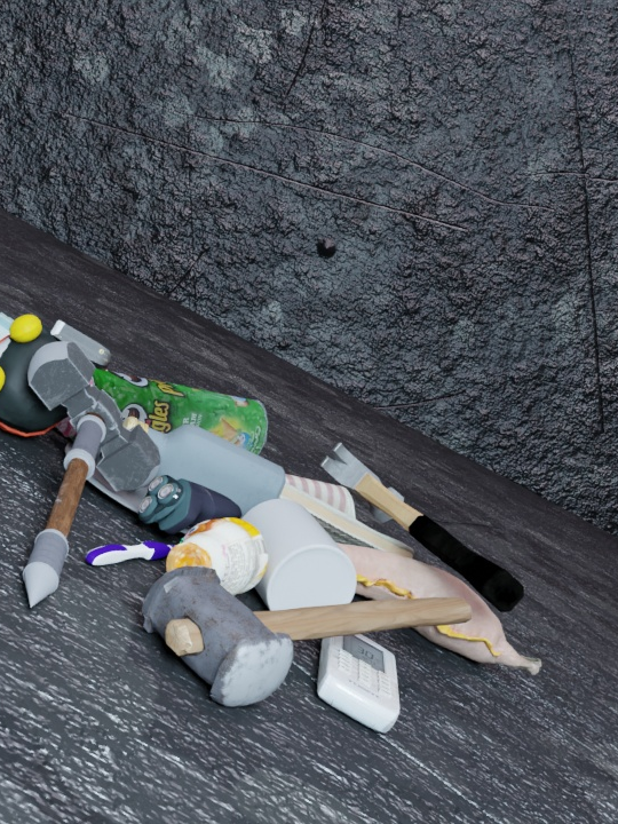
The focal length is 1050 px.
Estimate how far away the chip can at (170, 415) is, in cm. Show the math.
Edges: (94, 383), (268, 423)
Physical size across the line of sight ~ 18.3 cm
Size in the image = sqrt((268 - 94)**2 + (423 - 383)**2) = 179 px
Depth = focal length * physical size / size in the image = 1050 * 18.3 / 179 = 107.3 cm
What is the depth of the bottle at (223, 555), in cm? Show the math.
Edges: (165, 559), (268, 558)
Physical size across the line of sight ~ 8.1 cm
Size in the image = sqrt((268 - 165)**2 + (559 - 558)**2) = 103 px
Depth = focal length * physical size / size in the image = 1050 * 8.1 / 103 = 82.6 cm
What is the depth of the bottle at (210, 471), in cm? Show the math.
Edges: (149, 433), (282, 490)
Physical size across the line of sight ~ 13.8 cm
Size in the image = sqrt((282 - 149)**2 + (490 - 433)**2) = 145 px
Depth = focal length * physical size / size in the image = 1050 * 13.8 / 145 = 99.9 cm
